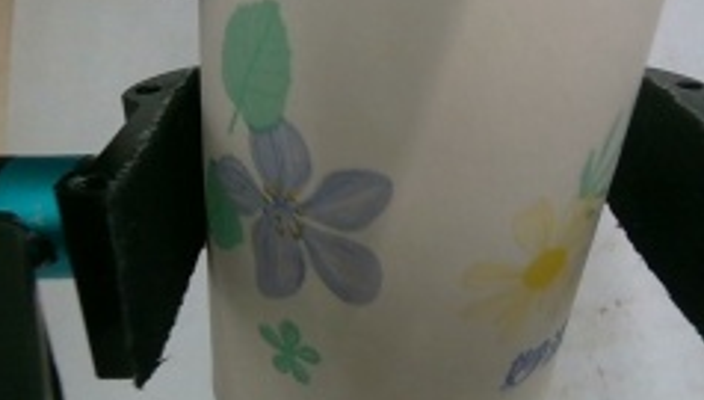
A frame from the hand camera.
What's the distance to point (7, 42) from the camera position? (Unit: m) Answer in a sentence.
In camera coordinates, point (7, 42) has a depth of 0.230 meters.
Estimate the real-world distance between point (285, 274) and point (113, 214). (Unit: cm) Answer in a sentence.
Taking depth into account, point (285, 274) and point (113, 214) are 2.3 centimeters apart.
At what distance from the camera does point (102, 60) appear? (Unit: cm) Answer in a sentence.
Relative to the camera, point (102, 60) sits at a depth of 23.2 centimeters.
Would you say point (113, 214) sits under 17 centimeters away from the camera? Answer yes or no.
yes
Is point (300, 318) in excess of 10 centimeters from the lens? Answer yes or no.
no
